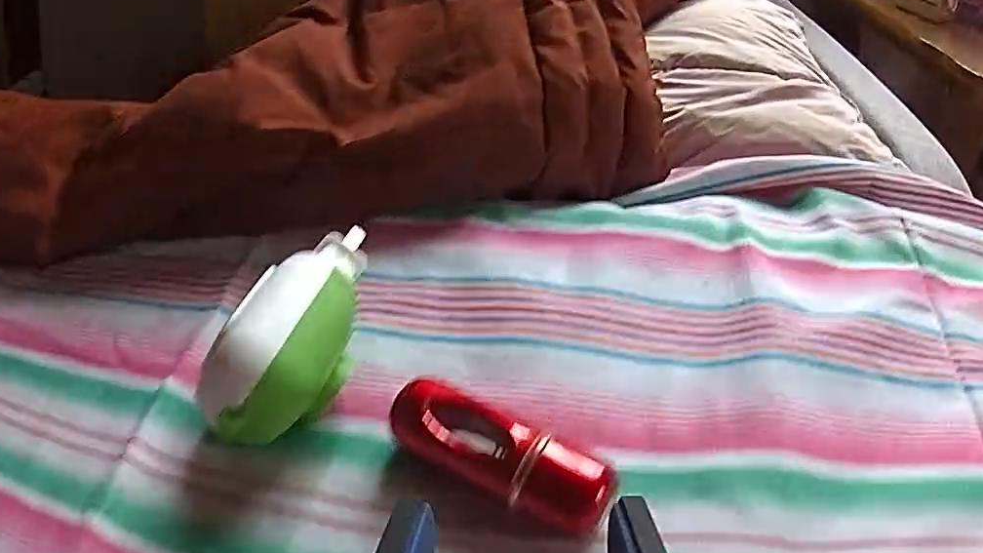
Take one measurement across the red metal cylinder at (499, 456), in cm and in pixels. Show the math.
Actual size ≈ 2.3 cm
Opposite edges: (483, 489), (518, 419)
Size in the image = √((518 − 483)² + (489 − 419)²) = 78 px
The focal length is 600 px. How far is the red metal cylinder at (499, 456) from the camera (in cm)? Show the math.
Distance from the camera = focal length × actual size / size in the image = 600 × 2.3 / 78 = 17.7 cm
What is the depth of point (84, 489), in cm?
17.6
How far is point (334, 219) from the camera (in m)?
0.27
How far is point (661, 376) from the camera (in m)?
0.21
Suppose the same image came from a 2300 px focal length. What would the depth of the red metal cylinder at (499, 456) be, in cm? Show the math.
Distance from the camera = focal length × actual size / size in the image = 2300 × 2.3 / 78 = 67.8 cm
